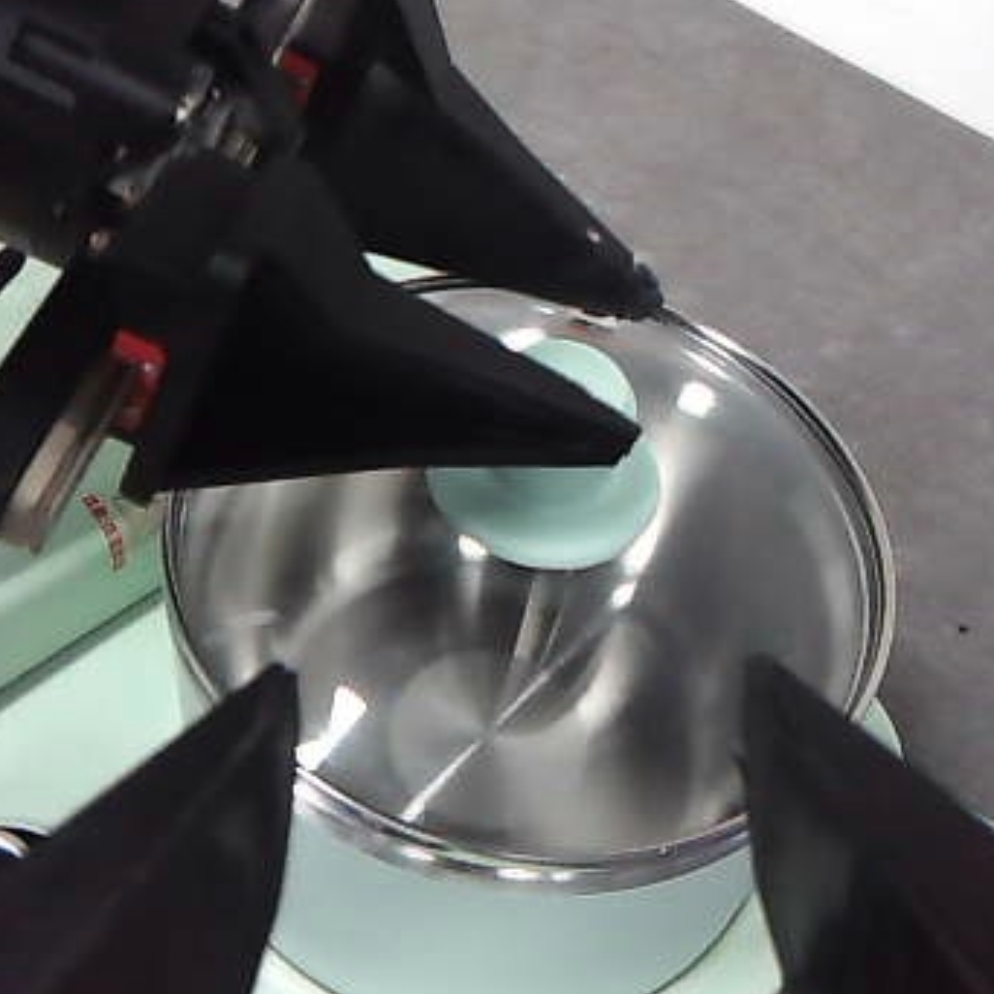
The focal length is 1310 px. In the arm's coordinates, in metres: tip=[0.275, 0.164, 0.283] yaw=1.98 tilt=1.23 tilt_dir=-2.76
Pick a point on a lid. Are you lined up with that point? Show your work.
Lid: at (524, 658)
Spot straight below the gripper: below the image
Offset right in the image ≈ 0.019 m
Offset up in the image ≈ 0.143 m
Image right, in the arm's axes = (cos(yaw), sin(yaw)) = (cos(1.98), sin(1.98)) = (-0.398, 0.917)
Image up, in the arm's axes = (-sin(yaw), cos(yaw)) = (-0.917, -0.398)
Move = offset right × image right + offset up × image up = 0.019 × (-0.398, 0.917) + 0.143 × (-0.917, -0.398) = (-0.139, -0.039) m
Goal = tip + move = (0.275, 0.164) + (-0.139, -0.039) = (0.136, 0.125) m
Distance to move = √((-0.139)² + (-0.039)²) = 0.144 m
Lined up (within 0.02 m)? 0.144 ≥ 0.02, so no
